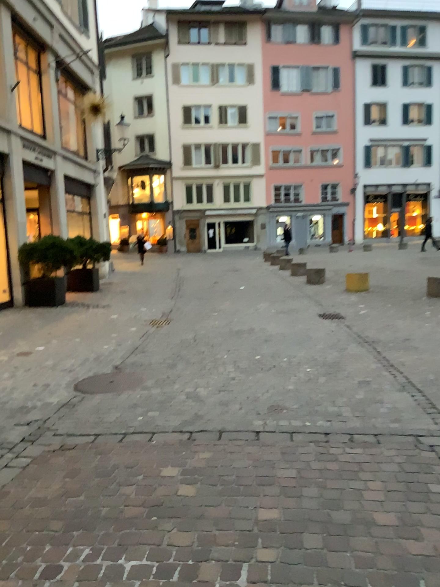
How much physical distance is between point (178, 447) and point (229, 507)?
776 millimetres

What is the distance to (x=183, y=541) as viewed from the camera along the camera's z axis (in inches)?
83.7

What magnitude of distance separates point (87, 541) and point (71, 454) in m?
0.98

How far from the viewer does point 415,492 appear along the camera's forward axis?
8.07 ft

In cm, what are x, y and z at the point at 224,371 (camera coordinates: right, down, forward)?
(5, 83, 475)

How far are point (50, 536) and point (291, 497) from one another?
1.16m

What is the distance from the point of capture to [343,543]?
6.79 feet

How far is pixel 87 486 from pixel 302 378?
90.4 inches

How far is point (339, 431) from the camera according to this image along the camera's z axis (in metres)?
3.24

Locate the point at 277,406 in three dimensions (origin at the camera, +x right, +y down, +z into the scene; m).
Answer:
(0.45, 0.91, 3.74)

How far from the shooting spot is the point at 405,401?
3770mm

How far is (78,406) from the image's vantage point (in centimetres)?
401

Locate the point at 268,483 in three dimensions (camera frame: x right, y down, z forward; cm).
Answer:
(26, 105, 259)

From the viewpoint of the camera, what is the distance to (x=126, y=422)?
3594 mm

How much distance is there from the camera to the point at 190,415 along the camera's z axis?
12.0 feet

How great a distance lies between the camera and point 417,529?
217 cm
